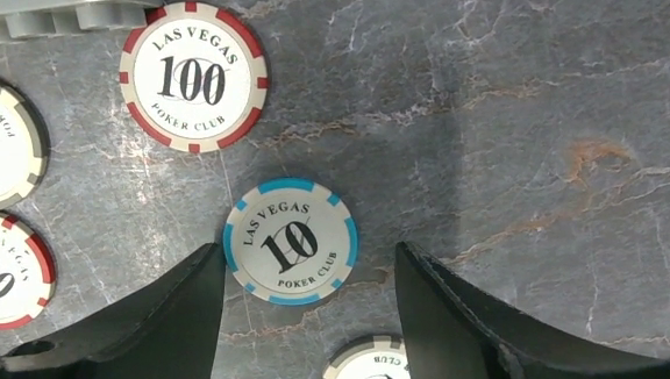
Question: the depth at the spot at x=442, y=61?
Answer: 14cm

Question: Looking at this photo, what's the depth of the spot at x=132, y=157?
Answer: 14cm

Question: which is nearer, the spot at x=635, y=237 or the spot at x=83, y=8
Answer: the spot at x=83, y=8

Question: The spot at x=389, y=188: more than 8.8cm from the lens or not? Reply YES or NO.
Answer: YES

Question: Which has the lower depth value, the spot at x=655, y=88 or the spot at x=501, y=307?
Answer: the spot at x=501, y=307

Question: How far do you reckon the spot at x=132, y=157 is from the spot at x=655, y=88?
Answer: 15cm

